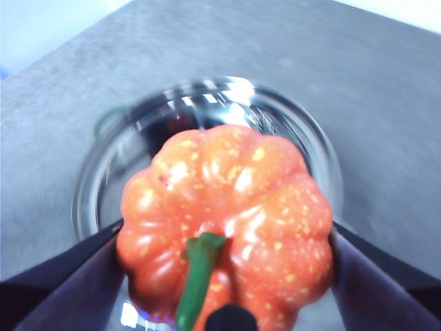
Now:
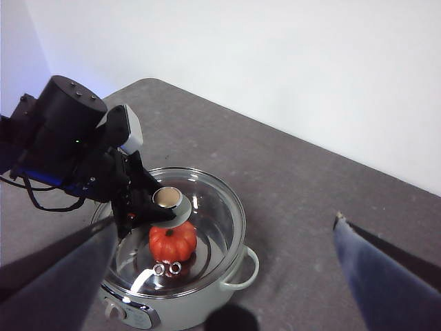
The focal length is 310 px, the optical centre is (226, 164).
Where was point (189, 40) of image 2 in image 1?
out of view
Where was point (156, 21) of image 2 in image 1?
out of view
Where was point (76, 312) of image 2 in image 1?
on the gripper
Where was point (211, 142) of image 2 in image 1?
[282, 43]
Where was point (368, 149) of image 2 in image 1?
out of view
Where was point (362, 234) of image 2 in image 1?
on the gripper
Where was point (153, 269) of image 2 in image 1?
hidden
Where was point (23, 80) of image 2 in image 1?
out of view
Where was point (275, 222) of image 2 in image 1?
[384, 168]
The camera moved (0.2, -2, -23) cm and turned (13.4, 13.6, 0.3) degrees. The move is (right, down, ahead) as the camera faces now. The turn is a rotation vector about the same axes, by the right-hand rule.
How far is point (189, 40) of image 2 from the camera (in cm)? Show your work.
Match in image 1: out of view, so can't triangulate
Estimated depth ≈ 90.0 cm
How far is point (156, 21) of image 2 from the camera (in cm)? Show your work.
Match in image 1: out of view, so can't triangulate
Estimated depth ≈ 92.4 cm
